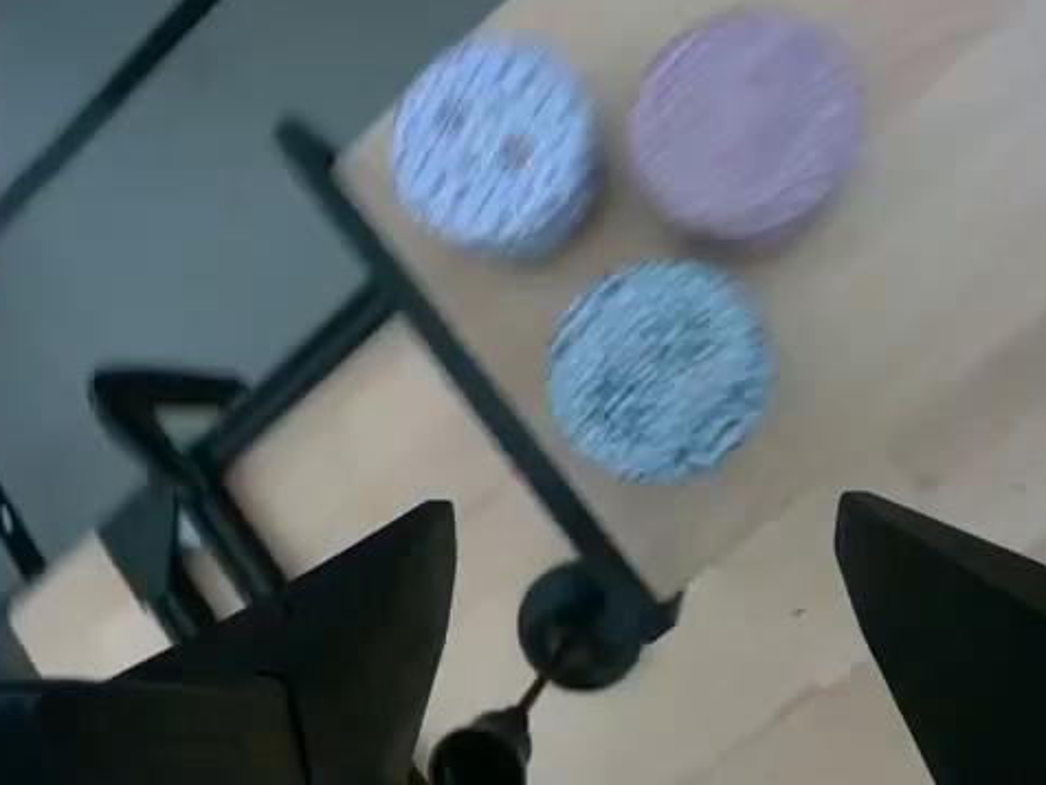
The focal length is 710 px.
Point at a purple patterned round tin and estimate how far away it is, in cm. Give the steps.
Location: (748, 106)
Edge pixels: (646, 77), (841, 174)
Size in the image = √((841 − 646)² + (174 − 77)²) = 218 px
Actual size ≈ 6.1 cm
Depth = focal length × actual size ÷ size in the image = 710 × 6.1 ÷ 218 = 19.9 cm
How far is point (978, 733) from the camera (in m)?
0.075
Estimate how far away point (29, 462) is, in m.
1.491
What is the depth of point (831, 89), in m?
0.189
